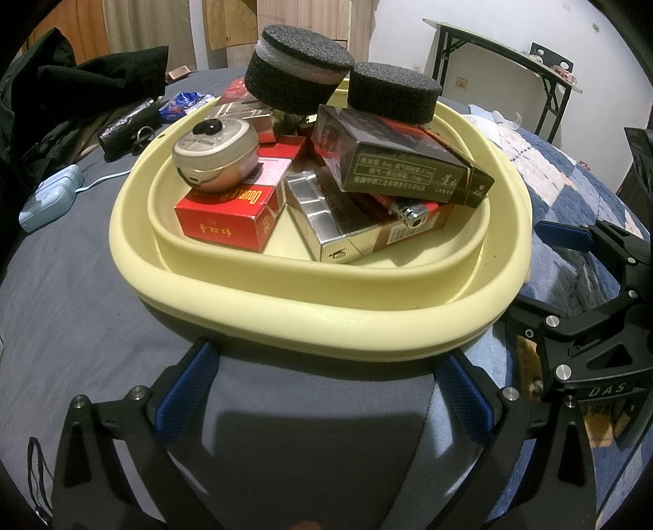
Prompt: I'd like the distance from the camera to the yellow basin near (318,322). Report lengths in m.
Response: 0.071 m or so.

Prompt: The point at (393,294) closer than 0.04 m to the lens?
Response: no

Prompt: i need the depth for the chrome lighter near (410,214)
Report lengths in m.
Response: The camera is 0.108 m from the chrome lighter near (410,214).

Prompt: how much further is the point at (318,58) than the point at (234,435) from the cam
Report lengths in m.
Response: Looks like 0.022 m.

